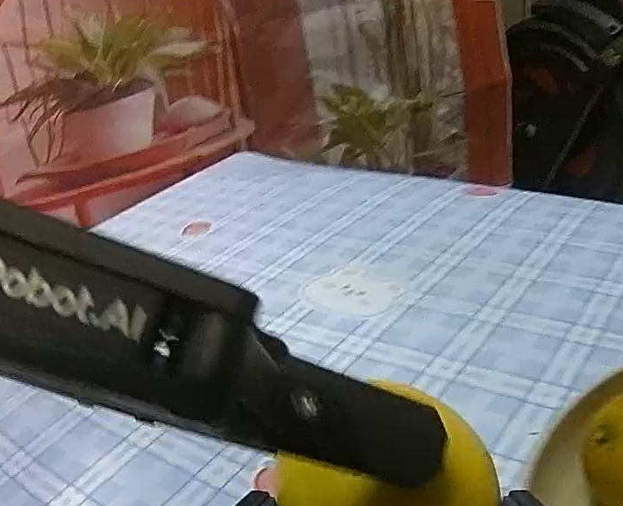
Q1. How far off is the point at (x=299, y=169) from whoever took this picture? Round it.
A1. 61 centimetres

Q2. How far is the point at (x=154, y=153) from the point at (x=187, y=122)? Round it.
A2. 7 centimetres

Q3. The point at (x=99, y=469) and the point at (x=154, y=153): which of them is farther from the lens?
A3. The point at (x=154, y=153)

Q4. The point at (x=187, y=122) and the point at (x=462, y=74): which of them is farther from the lens?
A4. The point at (x=462, y=74)

